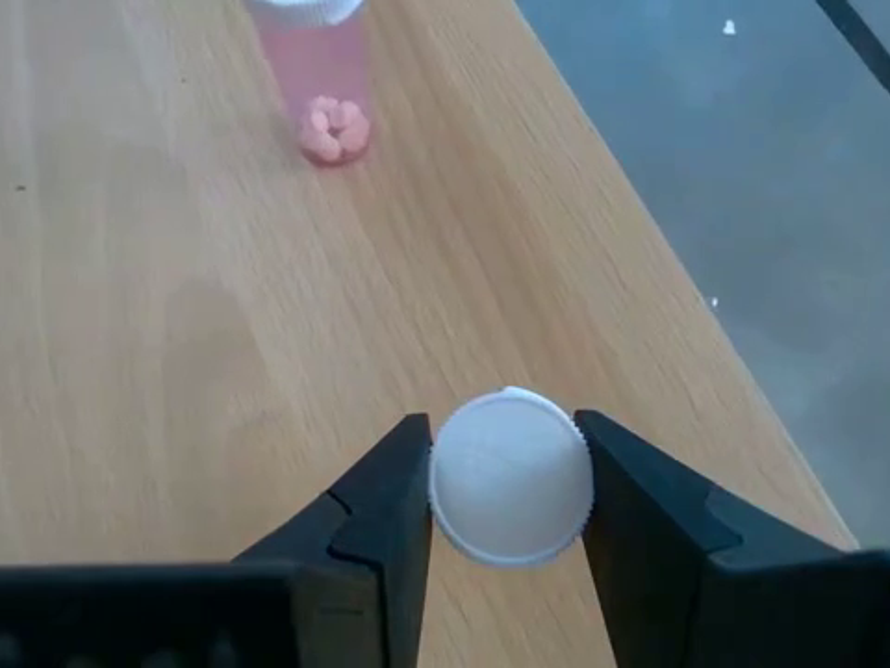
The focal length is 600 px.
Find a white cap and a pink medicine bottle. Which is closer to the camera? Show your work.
White cap: pixel (508, 457), depth ≈ 9.2 cm
Pink medicine bottle: pixel (312, 28), depth ≈ 12.4 cm
Depths: 9.2 < 12.4
Answer: white cap
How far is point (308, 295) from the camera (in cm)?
16.5
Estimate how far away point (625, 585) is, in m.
0.078
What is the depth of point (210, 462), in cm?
15.1
